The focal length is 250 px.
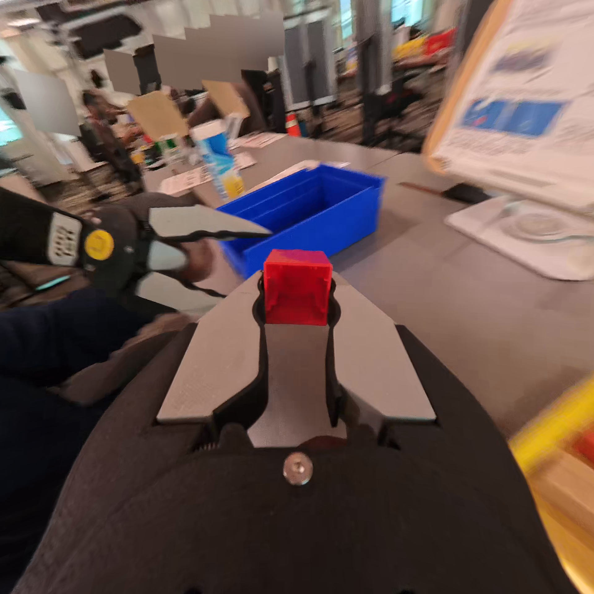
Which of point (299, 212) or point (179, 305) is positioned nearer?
point (179, 305)

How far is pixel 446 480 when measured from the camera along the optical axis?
0.048m

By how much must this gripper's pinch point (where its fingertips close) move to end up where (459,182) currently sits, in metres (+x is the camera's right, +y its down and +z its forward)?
(0.375, -0.249, 0.420)

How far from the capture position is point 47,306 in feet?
1.284

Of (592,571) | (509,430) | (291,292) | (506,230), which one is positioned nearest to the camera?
(291,292)

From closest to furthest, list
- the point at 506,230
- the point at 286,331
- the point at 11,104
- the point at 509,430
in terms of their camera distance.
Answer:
the point at 509,430, the point at 286,331, the point at 506,230, the point at 11,104

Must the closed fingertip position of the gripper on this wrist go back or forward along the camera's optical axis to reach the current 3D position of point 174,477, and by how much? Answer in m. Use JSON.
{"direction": "back", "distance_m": 0.104}

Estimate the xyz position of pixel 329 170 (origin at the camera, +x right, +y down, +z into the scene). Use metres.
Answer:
(0.073, -0.280, 0.554)

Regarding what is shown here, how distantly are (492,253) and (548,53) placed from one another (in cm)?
23.9

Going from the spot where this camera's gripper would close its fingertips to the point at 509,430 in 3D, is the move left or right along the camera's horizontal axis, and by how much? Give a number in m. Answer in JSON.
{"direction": "right", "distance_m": 0.200}

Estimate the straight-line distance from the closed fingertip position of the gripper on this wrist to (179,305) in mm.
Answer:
111

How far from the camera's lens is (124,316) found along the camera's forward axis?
38.2 cm

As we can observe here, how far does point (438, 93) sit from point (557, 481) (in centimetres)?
529.6

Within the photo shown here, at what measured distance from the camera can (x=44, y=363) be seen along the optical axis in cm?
36.1

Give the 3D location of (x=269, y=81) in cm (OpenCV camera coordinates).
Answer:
(-24.6, -194.0, 224.1)

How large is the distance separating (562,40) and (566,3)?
0.039 meters

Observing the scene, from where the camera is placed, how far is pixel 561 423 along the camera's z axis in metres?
0.152

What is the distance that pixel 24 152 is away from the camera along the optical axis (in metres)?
4.570

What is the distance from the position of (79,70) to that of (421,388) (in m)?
6.893

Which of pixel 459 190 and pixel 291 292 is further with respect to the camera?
pixel 459 190

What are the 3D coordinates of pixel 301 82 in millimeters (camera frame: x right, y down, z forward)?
(21, -1010, 1174)

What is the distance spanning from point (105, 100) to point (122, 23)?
11.392 ft

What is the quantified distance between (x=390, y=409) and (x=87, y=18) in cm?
176.1

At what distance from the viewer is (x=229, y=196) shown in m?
0.781

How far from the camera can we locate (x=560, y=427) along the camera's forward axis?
154 millimetres

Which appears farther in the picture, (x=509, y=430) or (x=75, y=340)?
(x=75, y=340)

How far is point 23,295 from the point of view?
7.416 feet
